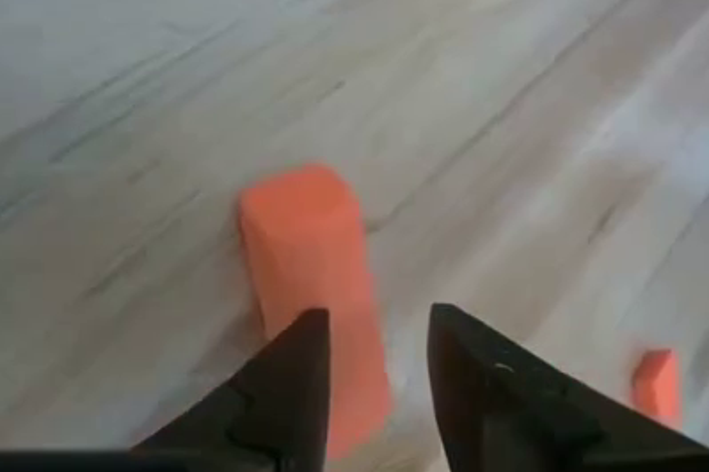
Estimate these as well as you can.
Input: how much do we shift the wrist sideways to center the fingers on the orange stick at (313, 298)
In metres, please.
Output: left 0.013 metres
